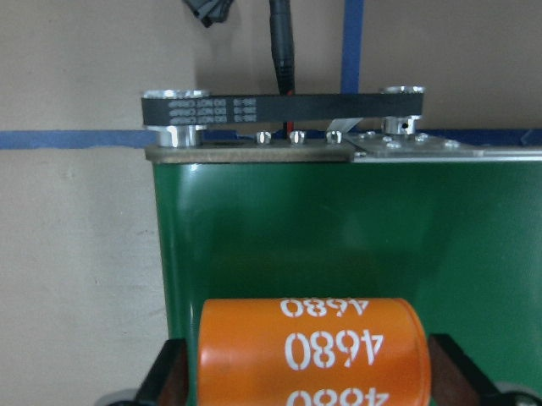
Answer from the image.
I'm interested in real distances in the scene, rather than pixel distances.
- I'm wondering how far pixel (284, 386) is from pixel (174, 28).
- 6.9 inches
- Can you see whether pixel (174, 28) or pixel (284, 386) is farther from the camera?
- pixel (174, 28)
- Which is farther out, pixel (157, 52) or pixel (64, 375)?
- pixel (64, 375)
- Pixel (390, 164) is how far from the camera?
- 6.1 inches
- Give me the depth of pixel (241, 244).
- 6.3 inches
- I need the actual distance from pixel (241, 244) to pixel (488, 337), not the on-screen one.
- 4.9 inches
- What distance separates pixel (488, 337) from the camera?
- 7.2 inches
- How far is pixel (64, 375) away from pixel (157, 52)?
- 8.4 inches
